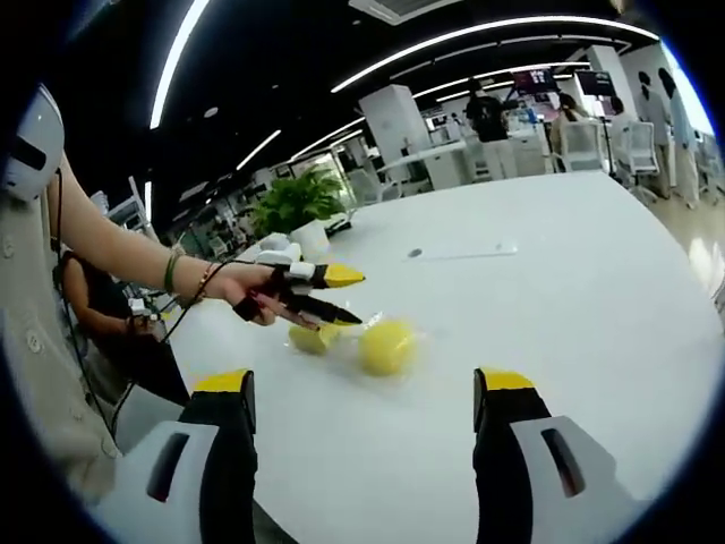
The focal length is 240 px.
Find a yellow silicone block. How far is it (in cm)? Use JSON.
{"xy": [308, 340], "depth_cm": 41.4}
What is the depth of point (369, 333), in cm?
34.5
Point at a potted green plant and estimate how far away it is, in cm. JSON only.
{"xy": [292, 206], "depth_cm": 77.6}
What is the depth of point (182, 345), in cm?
68.7
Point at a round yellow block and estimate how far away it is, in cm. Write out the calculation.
Pixel: (389, 340)
Opposite edges: (359, 348), (414, 348)
Apparent span = 414 − 359 = 55 px
True span ≈ 7.6 cm
Depth = focal length × true span / apparent span = 240 × 7.6 / 55 = 33.2 cm
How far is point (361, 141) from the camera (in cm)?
522.1
